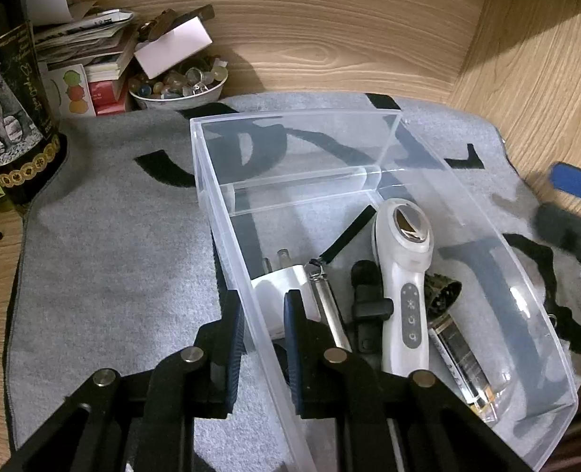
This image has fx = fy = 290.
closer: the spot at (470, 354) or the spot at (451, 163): the spot at (470, 354)
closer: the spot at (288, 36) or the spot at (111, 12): the spot at (111, 12)
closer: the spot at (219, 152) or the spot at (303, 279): the spot at (303, 279)
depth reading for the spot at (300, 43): 31.4 centimetres
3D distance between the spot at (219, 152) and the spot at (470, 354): 21.7 centimetres
